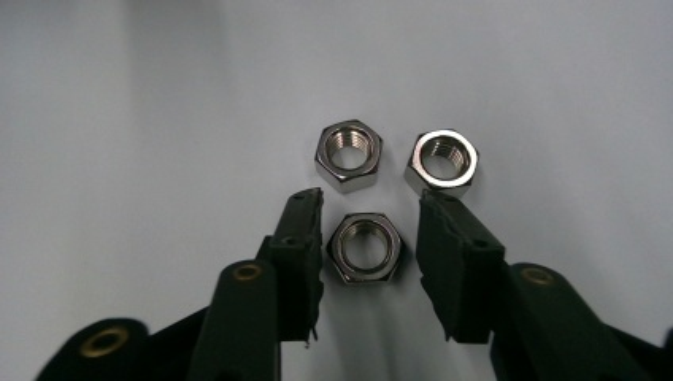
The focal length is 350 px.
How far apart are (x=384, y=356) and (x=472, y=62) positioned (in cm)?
11.2

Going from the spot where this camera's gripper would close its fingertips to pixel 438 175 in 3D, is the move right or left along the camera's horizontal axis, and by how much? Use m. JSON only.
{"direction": "right", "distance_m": 0.026}

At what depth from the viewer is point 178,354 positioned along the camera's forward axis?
2.35 inches

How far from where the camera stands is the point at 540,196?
11.6 centimetres

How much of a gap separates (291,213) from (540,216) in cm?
8.4

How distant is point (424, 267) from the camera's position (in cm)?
8.6

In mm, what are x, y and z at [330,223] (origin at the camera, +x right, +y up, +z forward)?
(-2, -11, 115)

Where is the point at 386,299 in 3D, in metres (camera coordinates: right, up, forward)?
(0.016, -0.033, 0.106)

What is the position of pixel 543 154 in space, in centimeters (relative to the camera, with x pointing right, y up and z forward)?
(7.3, 1.2, 12.1)

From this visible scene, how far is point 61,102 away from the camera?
136 millimetres

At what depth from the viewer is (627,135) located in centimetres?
12.2

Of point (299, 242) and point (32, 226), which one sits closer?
point (299, 242)

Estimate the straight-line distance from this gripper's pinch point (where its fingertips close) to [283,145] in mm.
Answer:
39

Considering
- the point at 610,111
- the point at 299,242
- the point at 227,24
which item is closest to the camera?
the point at 299,242

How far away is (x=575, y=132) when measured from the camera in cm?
12.4

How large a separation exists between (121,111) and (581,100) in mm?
175

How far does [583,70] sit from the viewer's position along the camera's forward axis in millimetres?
133

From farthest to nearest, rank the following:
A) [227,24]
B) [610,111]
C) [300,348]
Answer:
1. [227,24]
2. [610,111]
3. [300,348]

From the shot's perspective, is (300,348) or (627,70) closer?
(300,348)

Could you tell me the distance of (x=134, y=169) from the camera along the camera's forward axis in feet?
0.408

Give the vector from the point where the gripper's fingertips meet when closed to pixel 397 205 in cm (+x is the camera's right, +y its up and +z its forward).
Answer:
(1.2, 0.1, 0.4)

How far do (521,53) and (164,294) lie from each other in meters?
0.158

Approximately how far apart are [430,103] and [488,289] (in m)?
0.082

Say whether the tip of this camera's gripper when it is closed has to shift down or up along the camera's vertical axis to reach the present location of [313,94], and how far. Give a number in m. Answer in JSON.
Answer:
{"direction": "up", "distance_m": 0.043}

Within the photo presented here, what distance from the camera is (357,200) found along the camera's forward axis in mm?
117

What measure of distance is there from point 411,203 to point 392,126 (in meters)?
0.030
